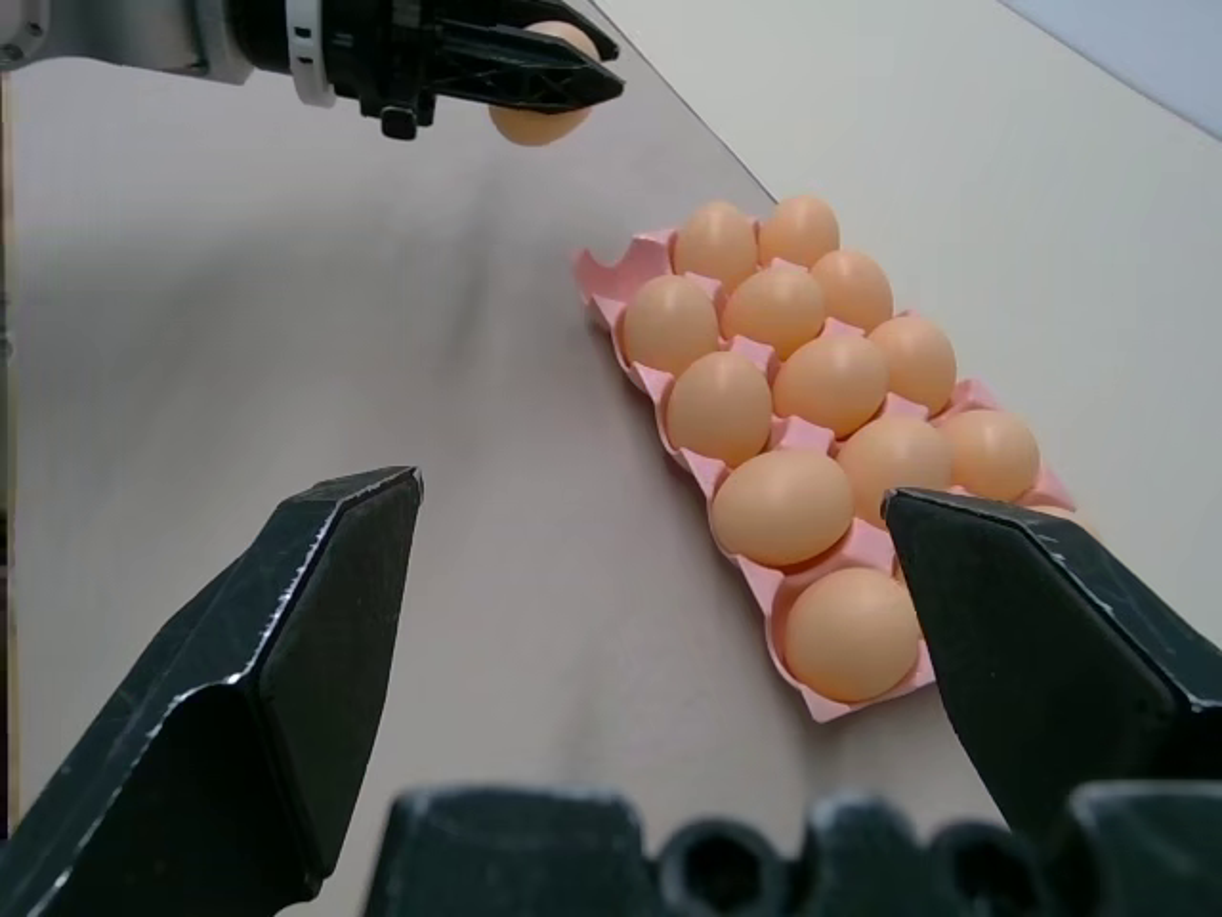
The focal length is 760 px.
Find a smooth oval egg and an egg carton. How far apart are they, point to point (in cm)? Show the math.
Smooth oval egg: pixel (850, 629), depth ≈ 22.6 cm
Egg carton: pixel (608, 285), depth ≈ 35.7 cm
Difference across the image ≈ 15.1 cm
Depth difference = 35.7 - 22.6 = 13.1 cm
Straight-line distance = √(difference across the image² + depth difference²) = √(15.1² + 13.1²) = 20.0 cm
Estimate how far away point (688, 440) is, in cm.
27.7
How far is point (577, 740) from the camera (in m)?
0.234
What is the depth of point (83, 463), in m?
0.276
